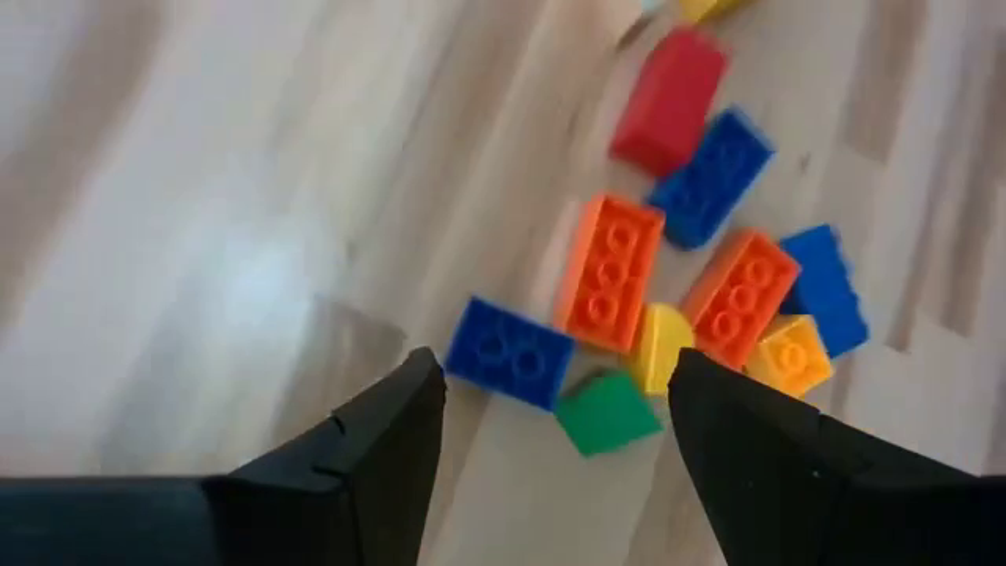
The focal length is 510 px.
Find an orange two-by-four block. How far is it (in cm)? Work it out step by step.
Pixel: (599, 305)
Edge pixels: (589, 344), (625, 201)
Size in the image = sqrt((625 - 589)^2 + (344 - 201)^2) = 147 px
Real size: about 6.4 cm
Distance from the camera = focal length * real size / size in the image = 510 * 6.4 / 147 = 22.2 cm
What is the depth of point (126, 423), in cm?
18.2
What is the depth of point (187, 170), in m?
0.195
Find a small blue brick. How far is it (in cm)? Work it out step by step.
Pixel: (822, 297)
Edge pixels: (796, 234), (836, 355)
Size in the image = sqrt((836 - 796)^2 + (355 - 234)^2) = 127 px
Real size: about 6.2 cm
Distance from the camera = focal length * real size / size in the image = 510 * 6.2 / 127 = 24.9 cm
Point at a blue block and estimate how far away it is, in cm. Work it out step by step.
Pixel: (511, 354)
Edge pixels: (457, 332), (562, 377)
Size in the image = sqrt((562 - 457)^2 + (377 - 332)^2) = 114 px
Real size: about 4.7 cm
Distance from the camera = focal length * real size / size in the image = 510 * 4.7 / 114 = 21.0 cm
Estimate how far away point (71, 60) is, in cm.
18.7
